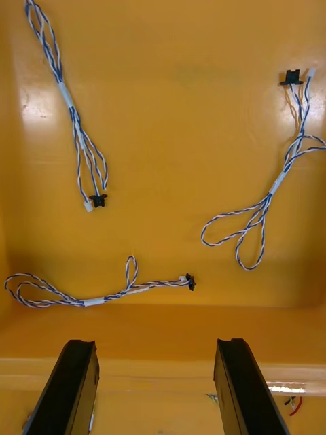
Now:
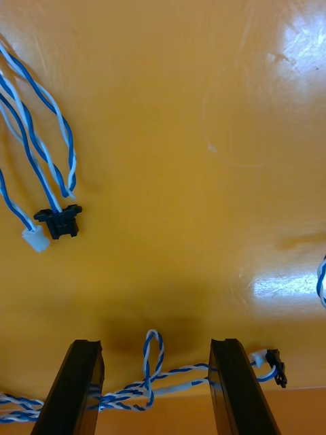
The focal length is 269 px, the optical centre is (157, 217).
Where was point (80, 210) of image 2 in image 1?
[106, 196]
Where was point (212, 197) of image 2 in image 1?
[159, 195]
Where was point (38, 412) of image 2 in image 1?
[72, 302]
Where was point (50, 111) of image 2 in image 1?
[101, 158]
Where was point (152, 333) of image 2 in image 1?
[132, 259]
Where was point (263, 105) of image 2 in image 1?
[178, 161]
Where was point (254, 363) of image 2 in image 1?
[180, 280]
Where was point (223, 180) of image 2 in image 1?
[164, 188]
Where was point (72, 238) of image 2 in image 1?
[102, 207]
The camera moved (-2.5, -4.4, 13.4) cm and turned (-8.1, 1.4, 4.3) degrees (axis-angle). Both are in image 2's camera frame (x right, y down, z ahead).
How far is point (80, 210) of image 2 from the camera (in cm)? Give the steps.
In image 1: (106, 196)
Lens distortion: small
Without the rotation = (106, 196) rotated by (8.1, -1.4, -4.3) degrees = (95, 161)
Disparity in y = 161 - 210 = -49 px
Pixels from centre = 161 - 217 = -56 px
Depth = (focal length × move down - pixels from centre × move ahead) / disparity = (269 × (-4.4) - (-56) × 13.4) / (-49) = (-1183.6 - (-750.4)) / (-49) = -433.2 / (-49) = 8.8 cm
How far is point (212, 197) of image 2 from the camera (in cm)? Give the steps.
In image 1: (159, 195)
Lens distortion: small
Without the rotation = (159, 195) rotated by (8.1, -1.4, -4.3) degrees = (149, 156)
Disparity in x = 149 - 212 = -63 px
Pixels from centre = 149 - 157 = -8 px
Depth = (focal length × move right - pixels from centre × move ahead) / disparity = (269 × (-2.5) - (-8) × 13.4) / (-63) = (-672.5 - (-107.2)) / (-63) = -565.3 / (-63) = 9.0 cm
